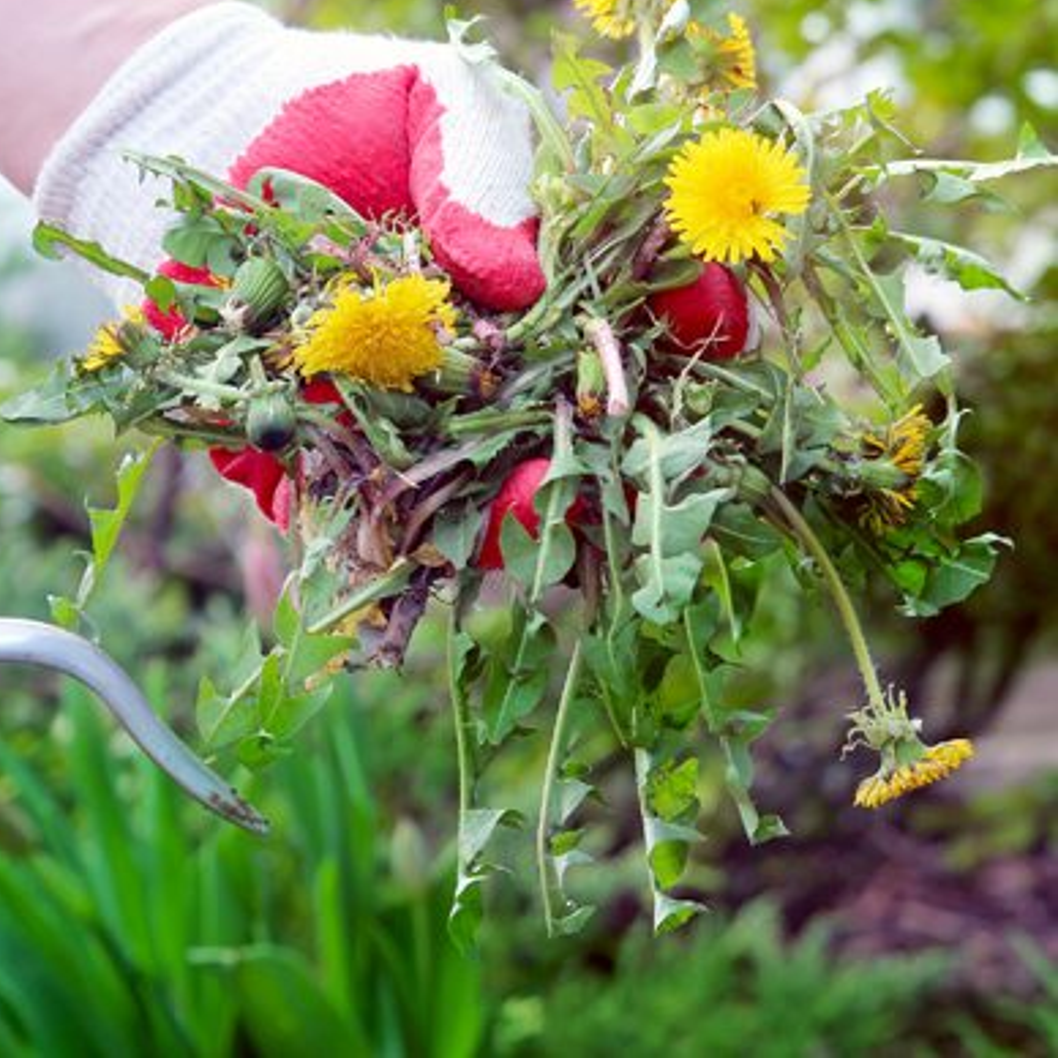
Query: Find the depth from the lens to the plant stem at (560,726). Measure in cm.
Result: Its depth is about 56.7 centimetres.
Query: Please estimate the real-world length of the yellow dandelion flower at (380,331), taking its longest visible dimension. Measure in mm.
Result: It's about 40 millimetres long.
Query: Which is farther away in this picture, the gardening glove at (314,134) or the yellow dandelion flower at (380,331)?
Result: The gardening glove is further.
